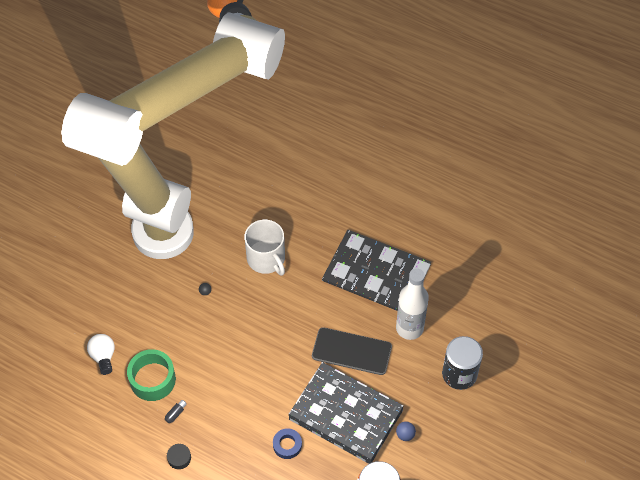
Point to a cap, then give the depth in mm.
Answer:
[179,456], 2525 mm

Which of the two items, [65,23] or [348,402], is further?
[65,23]

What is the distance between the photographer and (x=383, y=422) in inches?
100.38

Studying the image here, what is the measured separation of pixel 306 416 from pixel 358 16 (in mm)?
1095

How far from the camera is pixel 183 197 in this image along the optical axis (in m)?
2.682

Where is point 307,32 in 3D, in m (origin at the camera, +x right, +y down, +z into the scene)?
(-0.031, -0.515, 3.113)

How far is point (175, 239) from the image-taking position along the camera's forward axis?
2.768m

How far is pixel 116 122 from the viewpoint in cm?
223.4

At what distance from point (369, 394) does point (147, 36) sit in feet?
3.639

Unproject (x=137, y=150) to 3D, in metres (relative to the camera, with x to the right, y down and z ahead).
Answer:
(-0.346, -0.170, 2.381)

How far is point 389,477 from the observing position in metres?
2.381

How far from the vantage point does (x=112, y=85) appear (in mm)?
3029

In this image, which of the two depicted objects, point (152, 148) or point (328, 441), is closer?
point (328, 441)

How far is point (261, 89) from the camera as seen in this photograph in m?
3.022

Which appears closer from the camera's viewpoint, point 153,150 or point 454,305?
point 454,305

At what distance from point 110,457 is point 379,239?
2.489 ft

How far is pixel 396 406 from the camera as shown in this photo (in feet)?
8.424

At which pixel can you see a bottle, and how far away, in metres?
(412, 307), 2.558 metres

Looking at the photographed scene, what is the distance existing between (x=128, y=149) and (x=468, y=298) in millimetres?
858
